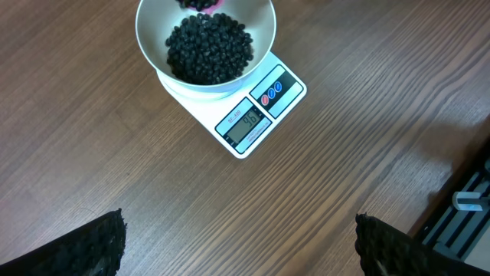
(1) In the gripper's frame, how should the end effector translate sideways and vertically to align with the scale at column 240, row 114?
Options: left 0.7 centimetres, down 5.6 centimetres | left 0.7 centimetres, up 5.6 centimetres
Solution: left 0.7 centimetres, down 5.6 centimetres
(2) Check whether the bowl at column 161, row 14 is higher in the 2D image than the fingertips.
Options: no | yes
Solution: yes
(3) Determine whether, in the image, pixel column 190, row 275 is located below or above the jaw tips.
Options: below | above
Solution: below
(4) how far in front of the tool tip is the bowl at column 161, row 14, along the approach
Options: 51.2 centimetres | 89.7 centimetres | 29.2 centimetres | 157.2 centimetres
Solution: 29.2 centimetres
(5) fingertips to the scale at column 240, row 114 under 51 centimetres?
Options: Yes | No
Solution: Yes
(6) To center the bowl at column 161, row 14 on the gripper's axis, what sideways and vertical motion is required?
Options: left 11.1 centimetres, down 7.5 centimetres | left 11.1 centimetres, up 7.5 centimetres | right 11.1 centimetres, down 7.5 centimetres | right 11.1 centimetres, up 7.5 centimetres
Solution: left 11.1 centimetres, up 7.5 centimetres
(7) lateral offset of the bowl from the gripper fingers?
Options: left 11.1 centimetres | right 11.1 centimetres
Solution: left 11.1 centimetres
